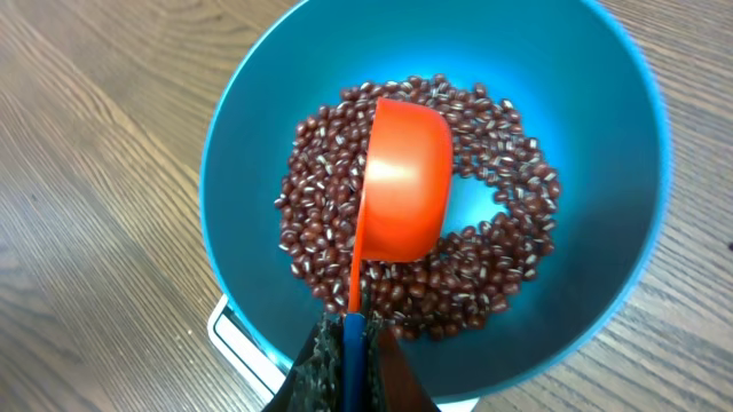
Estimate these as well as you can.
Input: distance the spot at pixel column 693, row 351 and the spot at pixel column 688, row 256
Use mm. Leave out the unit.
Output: 46
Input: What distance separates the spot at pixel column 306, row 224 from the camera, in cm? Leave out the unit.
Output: 18.3
